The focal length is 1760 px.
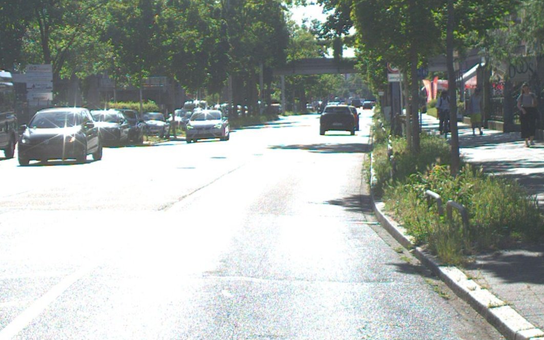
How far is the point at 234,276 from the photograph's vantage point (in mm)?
15935

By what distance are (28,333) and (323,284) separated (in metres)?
3.99

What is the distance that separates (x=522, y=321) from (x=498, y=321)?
2.60 feet

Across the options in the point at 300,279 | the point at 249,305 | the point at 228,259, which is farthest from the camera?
the point at 228,259

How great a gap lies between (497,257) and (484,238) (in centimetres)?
40

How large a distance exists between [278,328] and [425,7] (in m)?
26.2

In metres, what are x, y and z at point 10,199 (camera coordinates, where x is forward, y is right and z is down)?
(28.21, -4.21, 0.47)

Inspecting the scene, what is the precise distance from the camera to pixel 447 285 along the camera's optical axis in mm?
15628

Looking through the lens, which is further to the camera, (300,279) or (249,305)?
(300,279)

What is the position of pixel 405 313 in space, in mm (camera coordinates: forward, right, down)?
(13341, 1009, 1082)

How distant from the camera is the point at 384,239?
2053 centimetres

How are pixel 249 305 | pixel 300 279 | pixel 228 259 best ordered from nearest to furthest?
pixel 249 305 → pixel 300 279 → pixel 228 259

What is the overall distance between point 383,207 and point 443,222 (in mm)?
8919

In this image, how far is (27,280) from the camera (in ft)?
49.4

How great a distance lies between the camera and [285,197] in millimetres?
29158

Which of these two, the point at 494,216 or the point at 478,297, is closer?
the point at 478,297

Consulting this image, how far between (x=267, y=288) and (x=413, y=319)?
2046 millimetres

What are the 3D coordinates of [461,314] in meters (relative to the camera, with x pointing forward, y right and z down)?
(13.36, 1.43, 1.09)

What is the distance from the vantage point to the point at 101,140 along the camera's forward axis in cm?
4616

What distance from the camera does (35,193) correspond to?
98.2ft

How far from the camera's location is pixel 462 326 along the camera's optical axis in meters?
12.7

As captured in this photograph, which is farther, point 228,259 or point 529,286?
point 228,259

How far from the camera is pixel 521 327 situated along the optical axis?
12129 mm
